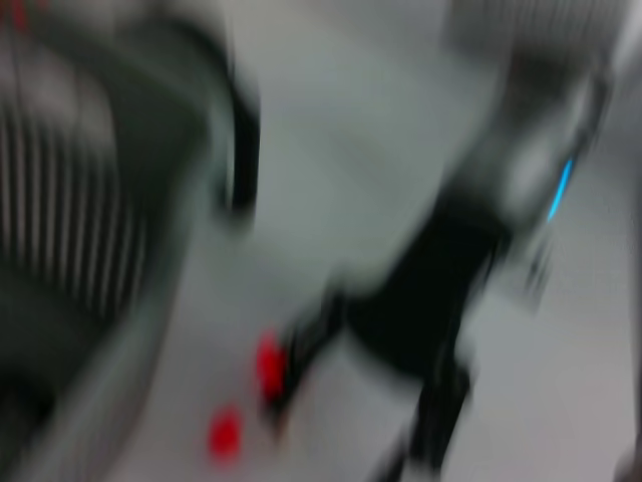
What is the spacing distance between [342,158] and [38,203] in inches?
13.92

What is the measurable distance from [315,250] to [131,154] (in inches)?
10.13

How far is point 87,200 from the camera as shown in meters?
0.35

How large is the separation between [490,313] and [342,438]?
212 mm

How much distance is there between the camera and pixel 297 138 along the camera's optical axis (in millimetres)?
649

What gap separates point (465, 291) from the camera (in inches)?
12.92

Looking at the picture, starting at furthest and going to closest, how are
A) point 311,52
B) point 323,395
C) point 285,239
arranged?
point 311,52
point 285,239
point 323,395

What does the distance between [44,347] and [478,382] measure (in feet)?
1.09

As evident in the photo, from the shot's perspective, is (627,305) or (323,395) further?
(627,305)

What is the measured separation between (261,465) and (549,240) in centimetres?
43.2

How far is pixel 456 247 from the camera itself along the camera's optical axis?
33.6cm

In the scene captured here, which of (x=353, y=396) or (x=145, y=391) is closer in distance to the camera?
(x=145, y=391)

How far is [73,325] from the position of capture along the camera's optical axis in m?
0.41

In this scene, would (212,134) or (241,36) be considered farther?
(241,36)

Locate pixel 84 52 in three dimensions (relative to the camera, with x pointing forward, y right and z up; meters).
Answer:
(0.288, -0.107, 0.090)

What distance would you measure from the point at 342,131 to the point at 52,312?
0.38m

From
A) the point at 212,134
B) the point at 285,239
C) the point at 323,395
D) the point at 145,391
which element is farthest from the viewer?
the point at 285,239

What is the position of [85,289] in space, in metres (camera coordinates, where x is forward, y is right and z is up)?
(0.397, -0.148, -0.029)

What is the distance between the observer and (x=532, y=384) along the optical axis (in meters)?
0.53

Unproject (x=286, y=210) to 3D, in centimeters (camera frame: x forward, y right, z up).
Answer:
(57.0, -2.6, 3.3)

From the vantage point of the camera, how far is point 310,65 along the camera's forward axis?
0.75 m

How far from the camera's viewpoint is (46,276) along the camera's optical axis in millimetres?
399

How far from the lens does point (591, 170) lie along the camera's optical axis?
2.687 ft
